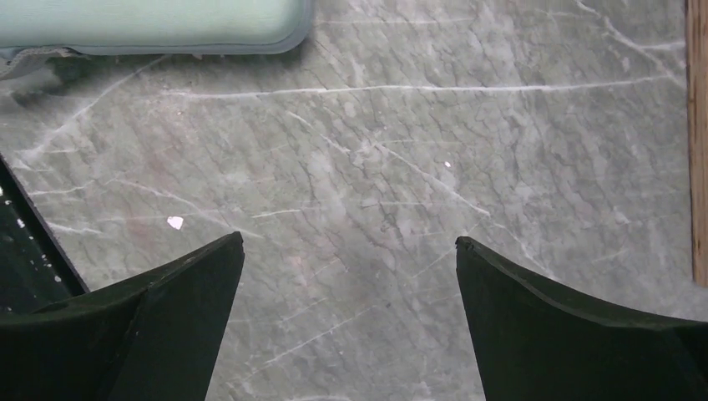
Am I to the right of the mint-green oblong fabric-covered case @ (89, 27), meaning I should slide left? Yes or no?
Yes.
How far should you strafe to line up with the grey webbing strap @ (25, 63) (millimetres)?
173 millimetres to the left.
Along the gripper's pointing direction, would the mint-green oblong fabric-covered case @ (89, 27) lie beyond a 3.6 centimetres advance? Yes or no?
Yes.
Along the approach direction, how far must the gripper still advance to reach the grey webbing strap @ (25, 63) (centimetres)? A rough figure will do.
10 centimetres.
